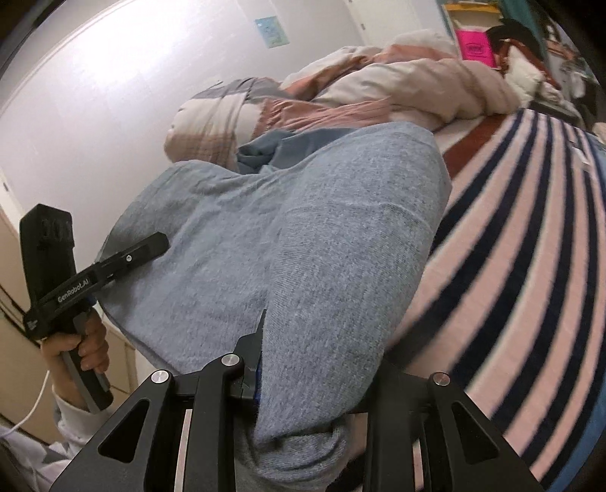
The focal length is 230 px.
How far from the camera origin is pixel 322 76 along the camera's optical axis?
51.0 cm

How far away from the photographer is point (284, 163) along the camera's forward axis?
1.023ft

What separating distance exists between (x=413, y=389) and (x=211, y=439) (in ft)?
0.211

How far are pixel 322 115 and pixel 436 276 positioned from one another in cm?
37.3

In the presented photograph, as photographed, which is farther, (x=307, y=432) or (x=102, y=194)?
(x=102, y=194)

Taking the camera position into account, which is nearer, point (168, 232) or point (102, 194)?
point (168, 232)

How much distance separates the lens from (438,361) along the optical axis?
0.613 ft

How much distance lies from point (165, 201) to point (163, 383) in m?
0.198

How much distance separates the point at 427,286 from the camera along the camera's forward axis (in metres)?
0.249

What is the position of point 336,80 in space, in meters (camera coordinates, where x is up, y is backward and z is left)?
(0.496, -0.507, -0.110)

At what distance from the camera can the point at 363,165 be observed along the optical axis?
0.098 m

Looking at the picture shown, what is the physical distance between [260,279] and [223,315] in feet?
0.108

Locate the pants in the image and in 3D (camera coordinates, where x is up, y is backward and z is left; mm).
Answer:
(303, 235), at (9, -89, -2)

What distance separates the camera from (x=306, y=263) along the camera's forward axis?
0.080 meters

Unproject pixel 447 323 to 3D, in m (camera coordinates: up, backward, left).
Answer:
(-0.071, -0.209, -0.163)

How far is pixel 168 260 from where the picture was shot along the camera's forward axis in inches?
7.40

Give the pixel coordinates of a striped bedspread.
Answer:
[511, 246]

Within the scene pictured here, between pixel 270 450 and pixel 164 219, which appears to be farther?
pixel 164 219

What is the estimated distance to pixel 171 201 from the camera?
0.208 meters
